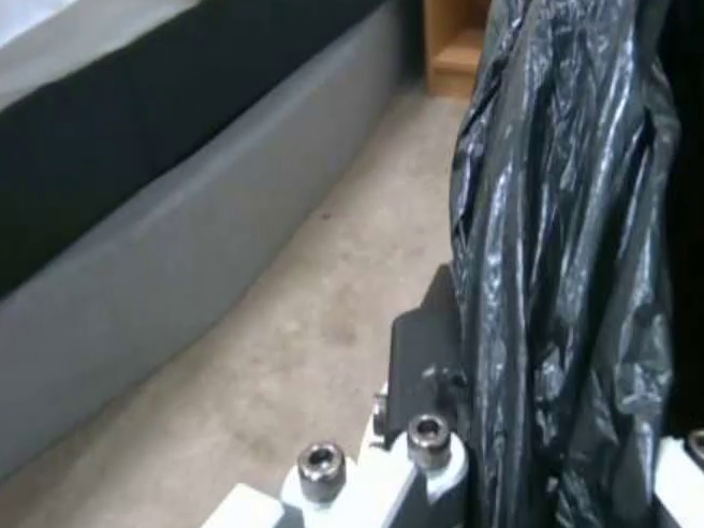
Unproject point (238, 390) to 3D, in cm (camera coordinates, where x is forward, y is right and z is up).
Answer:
(65.6, -13.7, -11.7)

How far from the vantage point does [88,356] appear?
0.634m

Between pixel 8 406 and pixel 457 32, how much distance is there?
1.027m

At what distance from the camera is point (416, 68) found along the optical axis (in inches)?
48.31

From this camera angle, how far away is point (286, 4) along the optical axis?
79.6 cm

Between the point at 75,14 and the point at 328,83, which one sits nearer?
the point at 75,14

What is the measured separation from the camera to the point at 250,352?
0.700 m

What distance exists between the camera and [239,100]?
2.484 feet

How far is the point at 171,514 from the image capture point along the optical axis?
0.548m

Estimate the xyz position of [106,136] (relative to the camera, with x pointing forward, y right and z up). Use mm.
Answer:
(601, -262, 102)

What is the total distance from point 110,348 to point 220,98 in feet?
0.909

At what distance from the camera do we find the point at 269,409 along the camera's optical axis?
627 mm

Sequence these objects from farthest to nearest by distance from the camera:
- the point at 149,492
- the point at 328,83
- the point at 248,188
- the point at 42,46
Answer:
the point at 328,83
the point at 248,188
the point at 149,492
the point at 42,46

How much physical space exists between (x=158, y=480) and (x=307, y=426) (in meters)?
0.164

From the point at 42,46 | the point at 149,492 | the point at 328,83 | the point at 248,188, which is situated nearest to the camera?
the point at 42,46

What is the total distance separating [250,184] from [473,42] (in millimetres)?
670

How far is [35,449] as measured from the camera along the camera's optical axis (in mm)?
627

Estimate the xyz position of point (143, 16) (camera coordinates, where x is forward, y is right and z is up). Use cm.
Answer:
(58.9, -21.8, 19.5)

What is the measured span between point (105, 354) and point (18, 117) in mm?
223

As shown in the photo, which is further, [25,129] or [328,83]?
[328,83]

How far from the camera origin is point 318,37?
877 millimetres

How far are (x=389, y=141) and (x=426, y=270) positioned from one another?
34.5 centimetres

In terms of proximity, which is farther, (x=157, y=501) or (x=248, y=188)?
(x=248, y=188)
